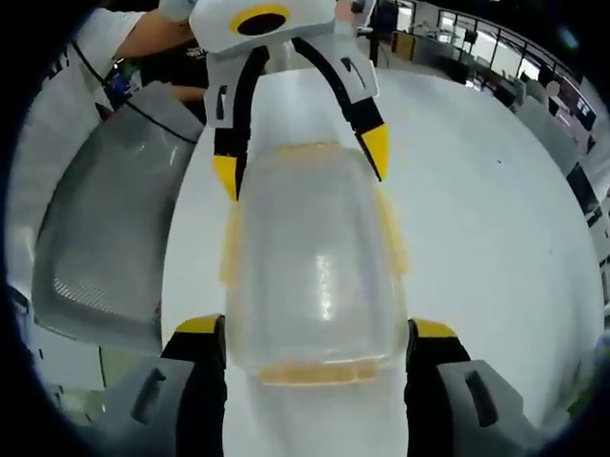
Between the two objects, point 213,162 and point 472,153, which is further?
point 472,153

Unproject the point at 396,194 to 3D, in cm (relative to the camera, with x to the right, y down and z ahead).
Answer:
(10.0, -4.5, 22.8)

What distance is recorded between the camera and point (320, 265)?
0.528ft

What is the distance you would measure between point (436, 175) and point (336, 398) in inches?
11.61

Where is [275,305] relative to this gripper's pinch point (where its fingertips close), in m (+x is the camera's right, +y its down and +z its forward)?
(-0.039, 0.000, 0.017)

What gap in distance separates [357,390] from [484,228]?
248 millimetres

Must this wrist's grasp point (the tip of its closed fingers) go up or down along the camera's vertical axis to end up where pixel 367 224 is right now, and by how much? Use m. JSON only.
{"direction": "up", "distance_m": 0.062}

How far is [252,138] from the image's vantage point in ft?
0.985

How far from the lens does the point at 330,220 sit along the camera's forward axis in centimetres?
18.0

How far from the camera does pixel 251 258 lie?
16.6 cm

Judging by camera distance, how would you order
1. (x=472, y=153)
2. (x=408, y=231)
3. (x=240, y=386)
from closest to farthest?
(x=240, y=386) → (x=408, y=231) → (x=472, y=153)

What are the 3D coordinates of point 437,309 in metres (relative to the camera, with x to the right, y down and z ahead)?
(0.123, 0.077, 0.161)

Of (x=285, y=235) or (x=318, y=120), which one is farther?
(x=318, y=120)

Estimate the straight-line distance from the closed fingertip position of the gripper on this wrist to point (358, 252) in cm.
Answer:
5.8

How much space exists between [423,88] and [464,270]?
55.4 centimetres

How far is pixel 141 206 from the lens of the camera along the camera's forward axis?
0.226 m

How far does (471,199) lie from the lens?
8.68 inches

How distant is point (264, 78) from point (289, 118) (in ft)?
1.030

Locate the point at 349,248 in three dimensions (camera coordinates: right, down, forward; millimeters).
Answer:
(30, 13, 166)

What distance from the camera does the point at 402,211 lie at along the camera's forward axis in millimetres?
216

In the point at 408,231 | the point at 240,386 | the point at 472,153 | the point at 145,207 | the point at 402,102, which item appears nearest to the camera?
the point at 240,386

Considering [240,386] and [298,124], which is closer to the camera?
[240,386]

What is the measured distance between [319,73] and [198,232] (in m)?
0.540

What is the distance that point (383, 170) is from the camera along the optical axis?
15.0cm

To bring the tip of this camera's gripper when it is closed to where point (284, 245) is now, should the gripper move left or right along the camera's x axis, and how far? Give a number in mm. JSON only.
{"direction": "left", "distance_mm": 36}

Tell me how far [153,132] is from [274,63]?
2.164 metres

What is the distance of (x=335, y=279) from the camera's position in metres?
0.154
